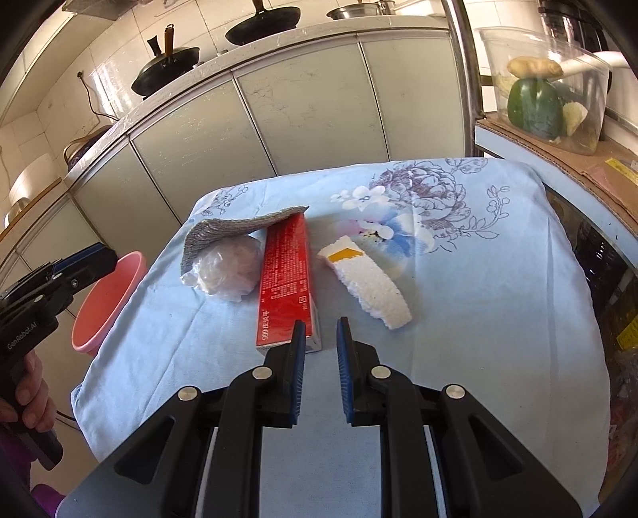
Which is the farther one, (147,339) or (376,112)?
(376,112)

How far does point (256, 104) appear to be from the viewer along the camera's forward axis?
1.977 feet

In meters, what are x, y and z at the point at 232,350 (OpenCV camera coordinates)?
(-0.070, 0.071, 0.179)

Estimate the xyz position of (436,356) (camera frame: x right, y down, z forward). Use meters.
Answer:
(0.072, 0.058, 0.132)

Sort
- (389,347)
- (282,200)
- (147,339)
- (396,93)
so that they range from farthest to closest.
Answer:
(396,93) → (282,200) → (147,339) → (389,347)

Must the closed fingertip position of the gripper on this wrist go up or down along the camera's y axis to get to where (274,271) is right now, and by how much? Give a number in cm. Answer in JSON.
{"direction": "up", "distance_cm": 2.9}

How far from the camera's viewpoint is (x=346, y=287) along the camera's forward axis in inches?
7.59

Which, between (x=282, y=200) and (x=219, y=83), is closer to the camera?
(x=282, y=200)

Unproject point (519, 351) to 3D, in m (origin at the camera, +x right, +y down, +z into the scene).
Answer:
(0.126, 0.056, 0.108)

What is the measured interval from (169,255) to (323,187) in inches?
9.55

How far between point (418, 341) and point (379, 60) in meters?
0.816

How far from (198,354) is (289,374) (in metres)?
0.148

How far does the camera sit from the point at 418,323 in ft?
0.497

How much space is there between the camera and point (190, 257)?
18.5cm

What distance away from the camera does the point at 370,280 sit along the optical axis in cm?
16.7

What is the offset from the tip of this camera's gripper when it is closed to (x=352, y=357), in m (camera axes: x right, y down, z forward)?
(0.011, -0.001, -0.042)

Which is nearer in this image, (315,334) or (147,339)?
(315,334)

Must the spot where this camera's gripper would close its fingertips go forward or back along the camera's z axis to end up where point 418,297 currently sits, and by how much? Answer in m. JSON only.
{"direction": "forward", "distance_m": 0.037}

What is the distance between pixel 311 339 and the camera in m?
0.147

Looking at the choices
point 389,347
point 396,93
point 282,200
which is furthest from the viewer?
point 396,93

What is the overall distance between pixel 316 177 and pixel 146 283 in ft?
0.913

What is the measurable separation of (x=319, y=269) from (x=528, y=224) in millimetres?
201

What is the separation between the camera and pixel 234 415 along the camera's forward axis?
0.056 meters

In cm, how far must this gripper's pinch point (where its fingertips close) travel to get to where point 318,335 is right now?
3.6

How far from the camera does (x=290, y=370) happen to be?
0.081 m

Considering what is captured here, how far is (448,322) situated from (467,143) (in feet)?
1.194

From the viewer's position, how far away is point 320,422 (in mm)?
124
